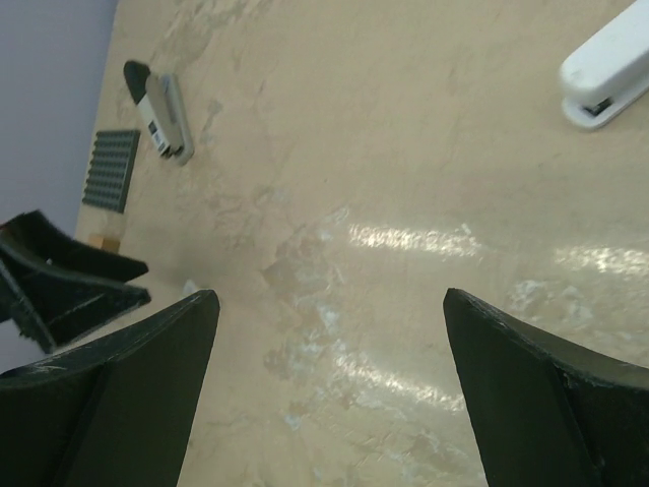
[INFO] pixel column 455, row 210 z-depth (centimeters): 29.1
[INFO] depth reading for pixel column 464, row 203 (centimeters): 28.7
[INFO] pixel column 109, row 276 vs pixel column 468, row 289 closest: pixel column 468, row 289
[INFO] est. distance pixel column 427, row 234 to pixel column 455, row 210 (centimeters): 2.7
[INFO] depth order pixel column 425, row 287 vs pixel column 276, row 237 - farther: pixel column 276, row 237
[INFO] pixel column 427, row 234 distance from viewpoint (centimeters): 30.2
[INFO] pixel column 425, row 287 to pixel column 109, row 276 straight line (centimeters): 32.5
